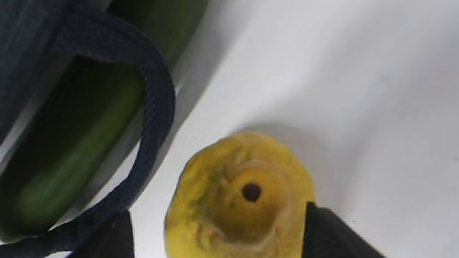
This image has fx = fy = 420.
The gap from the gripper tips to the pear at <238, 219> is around 3.2 cm.
